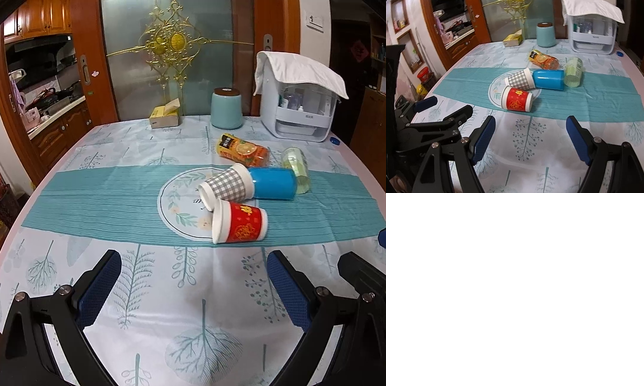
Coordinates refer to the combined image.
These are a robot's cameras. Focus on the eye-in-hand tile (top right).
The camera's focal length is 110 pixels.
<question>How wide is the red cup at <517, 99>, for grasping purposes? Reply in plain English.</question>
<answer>Looks like 84 mm.</answer>
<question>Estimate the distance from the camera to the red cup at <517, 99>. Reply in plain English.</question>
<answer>I'd say 291 mm.</answer>
